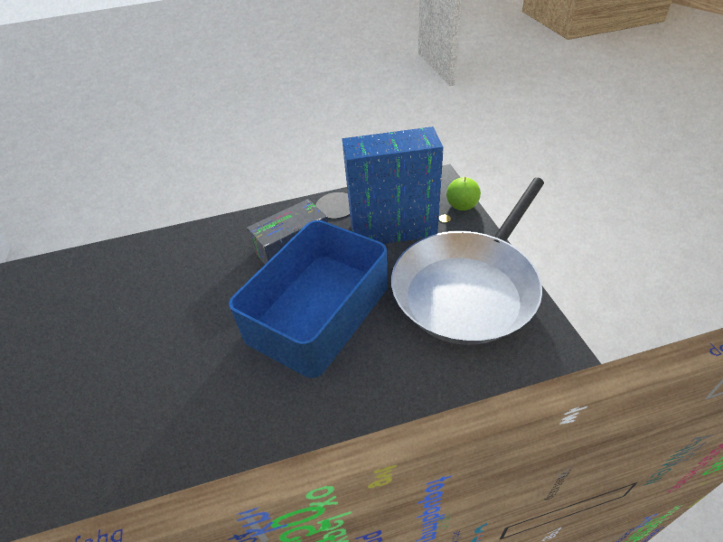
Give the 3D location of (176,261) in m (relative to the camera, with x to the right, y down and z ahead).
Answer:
(-0.355, -0.018, 0.918)

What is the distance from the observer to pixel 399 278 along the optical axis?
2.647 feet

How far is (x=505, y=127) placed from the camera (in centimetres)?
243.9

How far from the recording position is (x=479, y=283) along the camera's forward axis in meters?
0.824

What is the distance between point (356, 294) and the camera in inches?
28.68

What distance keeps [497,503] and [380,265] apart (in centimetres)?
46.1

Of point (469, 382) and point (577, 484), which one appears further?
point (469, 382)

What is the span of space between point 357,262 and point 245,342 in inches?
9.37

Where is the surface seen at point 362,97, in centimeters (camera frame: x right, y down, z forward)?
(0.8, -101.1, 277.4)

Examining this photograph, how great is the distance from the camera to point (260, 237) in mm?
856

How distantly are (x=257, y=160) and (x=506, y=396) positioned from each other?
7.469 feet

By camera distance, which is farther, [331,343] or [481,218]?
[481,218]

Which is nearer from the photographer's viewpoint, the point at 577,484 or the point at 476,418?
the point at 476,418

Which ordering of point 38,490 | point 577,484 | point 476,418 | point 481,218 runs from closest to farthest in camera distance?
point 476,418 < point 577,484 < point 38,490 < point 481,218

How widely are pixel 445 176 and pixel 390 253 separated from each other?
0.269m

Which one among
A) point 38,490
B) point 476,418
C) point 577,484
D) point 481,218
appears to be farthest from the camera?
point 481,218

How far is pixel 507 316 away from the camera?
2.528 ft

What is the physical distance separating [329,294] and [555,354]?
0.374 meters

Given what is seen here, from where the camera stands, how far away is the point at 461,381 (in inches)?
27.51

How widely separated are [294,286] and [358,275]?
11.6cm

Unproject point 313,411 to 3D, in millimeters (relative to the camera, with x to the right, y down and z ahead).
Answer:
(-69, 200, 681)

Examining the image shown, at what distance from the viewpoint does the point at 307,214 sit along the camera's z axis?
0.892 metres

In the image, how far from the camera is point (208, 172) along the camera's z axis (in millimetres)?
2327
